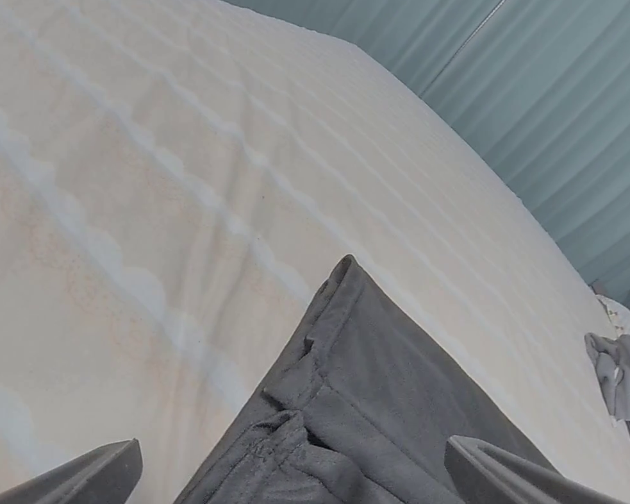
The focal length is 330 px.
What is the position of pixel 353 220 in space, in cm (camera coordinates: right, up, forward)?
(3.3, 2.7, 28.7)

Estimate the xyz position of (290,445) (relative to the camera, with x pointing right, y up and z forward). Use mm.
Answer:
(-10, -82, 128)

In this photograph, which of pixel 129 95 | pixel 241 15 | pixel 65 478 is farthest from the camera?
pixel 241 15

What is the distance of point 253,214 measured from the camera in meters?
0.216

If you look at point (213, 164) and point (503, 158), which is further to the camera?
point (503, 158)

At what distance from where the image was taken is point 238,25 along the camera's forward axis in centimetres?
51.2

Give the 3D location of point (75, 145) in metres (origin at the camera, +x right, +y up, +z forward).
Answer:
(-0.137, 0.065, 0.163)

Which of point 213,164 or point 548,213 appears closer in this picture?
point 213,164

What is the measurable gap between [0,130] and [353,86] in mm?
620

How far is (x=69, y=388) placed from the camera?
9.8 cm

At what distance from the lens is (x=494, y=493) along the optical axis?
0.205ft

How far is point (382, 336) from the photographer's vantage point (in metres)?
0.208

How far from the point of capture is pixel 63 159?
15.2 centimetres

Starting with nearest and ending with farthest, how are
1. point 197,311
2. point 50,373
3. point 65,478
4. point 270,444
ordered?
point 65,478 → point 50,373 → point 270,444 → point 197,311

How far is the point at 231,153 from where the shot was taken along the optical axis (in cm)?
24.3

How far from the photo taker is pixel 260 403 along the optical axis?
0.138 m

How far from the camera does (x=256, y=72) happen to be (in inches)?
15.29

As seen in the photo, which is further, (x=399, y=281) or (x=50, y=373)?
(x=399, y=281)

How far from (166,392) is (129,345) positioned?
0.081ft

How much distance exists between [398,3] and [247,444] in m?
1.805

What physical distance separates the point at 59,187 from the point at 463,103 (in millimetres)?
1668

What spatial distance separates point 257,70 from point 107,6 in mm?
203

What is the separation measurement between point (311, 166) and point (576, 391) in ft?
1.600
